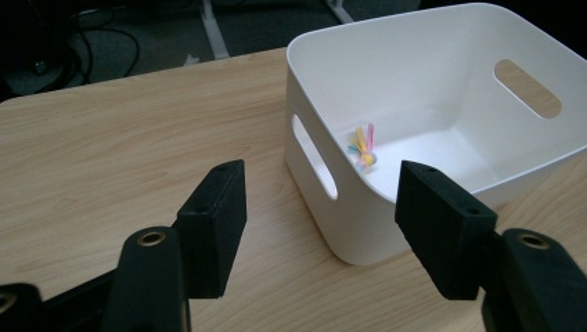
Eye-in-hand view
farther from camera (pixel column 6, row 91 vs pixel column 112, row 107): pixel column 6, row 91
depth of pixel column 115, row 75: 132.6 centimetres
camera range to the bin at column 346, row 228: 24.0 centimetres
